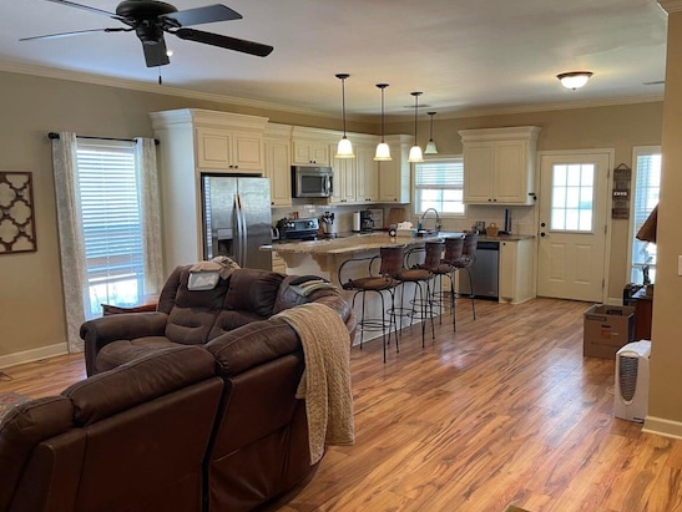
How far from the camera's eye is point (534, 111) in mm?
7742

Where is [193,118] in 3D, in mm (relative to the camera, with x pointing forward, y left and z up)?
(5808, 1459, 1361)

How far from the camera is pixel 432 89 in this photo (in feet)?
20.6

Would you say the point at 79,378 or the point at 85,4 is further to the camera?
the point at 79,378

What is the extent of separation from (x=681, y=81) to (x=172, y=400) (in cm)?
322

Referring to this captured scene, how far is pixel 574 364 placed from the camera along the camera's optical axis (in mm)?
5047

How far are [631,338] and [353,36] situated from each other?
3.60 meters

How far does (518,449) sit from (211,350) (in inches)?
81.4

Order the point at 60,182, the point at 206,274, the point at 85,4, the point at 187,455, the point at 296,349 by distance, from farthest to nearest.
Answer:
the point at 60,182 > the point at 206,274 > the point at 85,4 > the point at 296,349 > the point at 187,455

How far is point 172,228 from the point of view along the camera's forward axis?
621 centimetres

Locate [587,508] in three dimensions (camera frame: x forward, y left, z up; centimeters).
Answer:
(279, -119, -122)

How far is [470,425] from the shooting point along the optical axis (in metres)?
3.80

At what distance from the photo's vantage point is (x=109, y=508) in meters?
1.96

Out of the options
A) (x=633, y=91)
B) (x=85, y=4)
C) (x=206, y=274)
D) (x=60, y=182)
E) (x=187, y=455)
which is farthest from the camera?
(x=633, y=91)

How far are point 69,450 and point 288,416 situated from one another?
113 centimetres

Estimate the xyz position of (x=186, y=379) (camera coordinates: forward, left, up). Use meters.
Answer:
(2.16, 0.57, -0.46)

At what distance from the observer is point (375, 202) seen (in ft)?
29.3

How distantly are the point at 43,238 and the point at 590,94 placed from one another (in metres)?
6.09

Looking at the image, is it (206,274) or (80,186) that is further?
(80,186)

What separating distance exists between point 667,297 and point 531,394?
4.19 ft

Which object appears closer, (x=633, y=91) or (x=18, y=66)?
(x=18, y=66)

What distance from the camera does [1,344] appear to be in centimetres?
516

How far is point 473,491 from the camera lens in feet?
9.77
